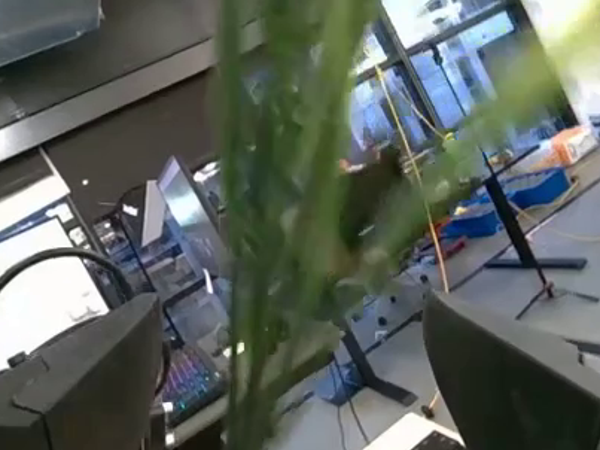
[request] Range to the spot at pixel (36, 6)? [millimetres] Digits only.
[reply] 2820
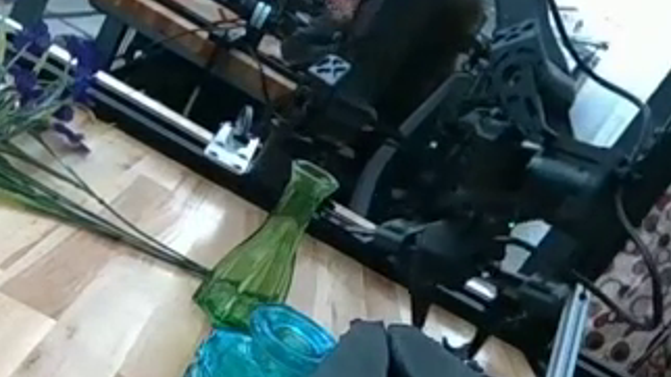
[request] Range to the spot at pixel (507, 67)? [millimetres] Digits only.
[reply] 580
